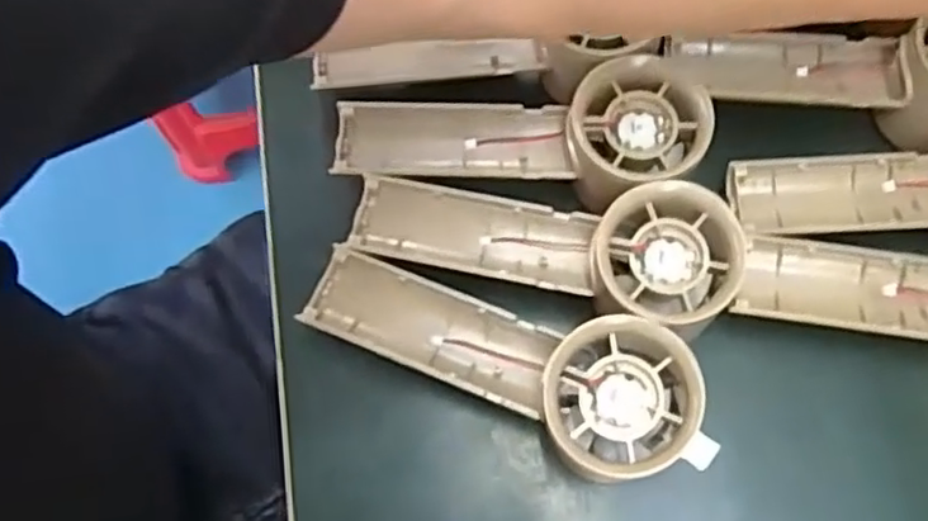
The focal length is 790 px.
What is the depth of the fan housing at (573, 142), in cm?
33.9
